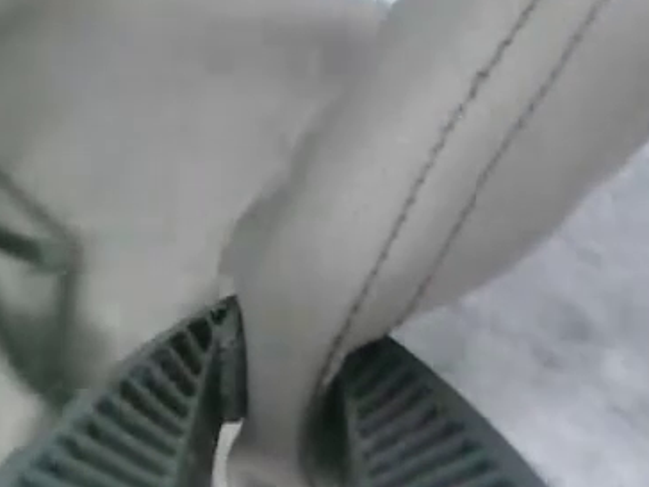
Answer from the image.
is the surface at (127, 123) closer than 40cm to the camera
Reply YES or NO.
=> YES
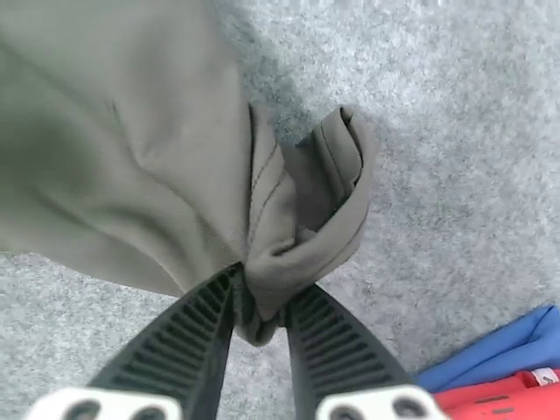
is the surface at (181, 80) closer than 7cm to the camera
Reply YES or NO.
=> NO
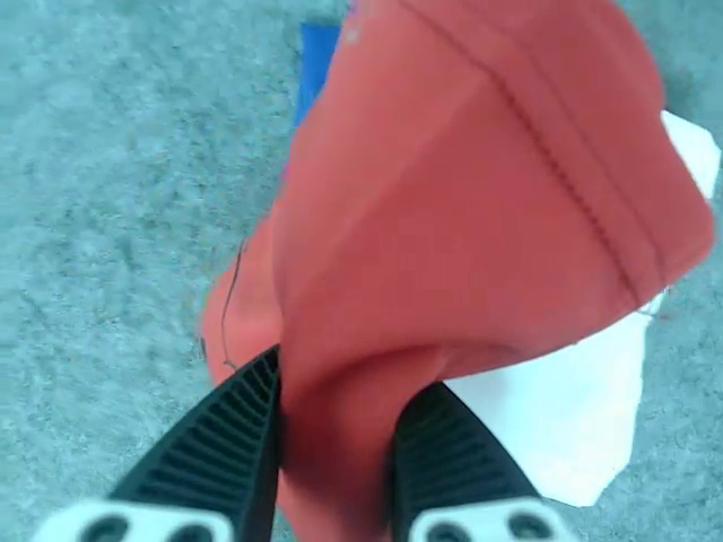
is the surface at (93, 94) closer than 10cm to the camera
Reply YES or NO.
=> NO
